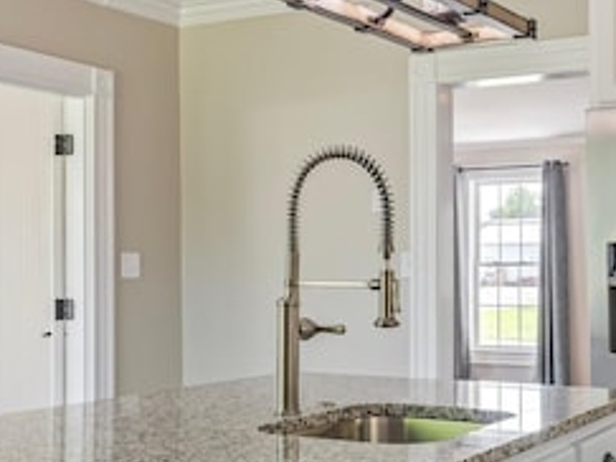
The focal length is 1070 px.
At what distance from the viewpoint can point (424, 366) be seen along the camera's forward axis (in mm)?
4493

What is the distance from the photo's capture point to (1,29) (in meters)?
4.42

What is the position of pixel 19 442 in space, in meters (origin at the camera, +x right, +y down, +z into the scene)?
(-0.48, 0.36, 1.85)

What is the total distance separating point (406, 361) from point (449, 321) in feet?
0.83

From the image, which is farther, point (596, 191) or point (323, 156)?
point (596, 191)

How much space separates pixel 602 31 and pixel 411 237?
128 centimetres

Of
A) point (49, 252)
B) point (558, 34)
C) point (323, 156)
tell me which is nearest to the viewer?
point (323, 156)

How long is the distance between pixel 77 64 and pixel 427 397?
281 centimetres

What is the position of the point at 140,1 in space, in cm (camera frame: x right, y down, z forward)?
(-76, -104, 499)

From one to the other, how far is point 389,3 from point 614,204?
5.23 feet

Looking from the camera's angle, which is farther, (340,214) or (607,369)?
(340,214)

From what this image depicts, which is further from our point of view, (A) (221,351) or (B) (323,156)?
(A) (221,351)

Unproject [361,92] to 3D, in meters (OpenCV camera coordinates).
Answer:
(0.24, -0.60, 4.71)

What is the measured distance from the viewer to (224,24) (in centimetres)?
513

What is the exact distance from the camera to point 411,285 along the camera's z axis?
14.7 feet

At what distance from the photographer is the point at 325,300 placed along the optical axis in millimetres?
4831

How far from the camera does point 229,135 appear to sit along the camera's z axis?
16.8ft

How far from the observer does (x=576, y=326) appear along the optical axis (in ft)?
28.9

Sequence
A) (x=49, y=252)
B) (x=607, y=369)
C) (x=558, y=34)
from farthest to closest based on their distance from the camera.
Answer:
(x=49, y=252) → (x=558, y=34) → (x=607, y=369)

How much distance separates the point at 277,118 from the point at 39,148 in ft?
5.79

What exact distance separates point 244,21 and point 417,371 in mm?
1825

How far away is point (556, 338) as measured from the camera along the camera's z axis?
8.69m

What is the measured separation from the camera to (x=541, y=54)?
4.18m
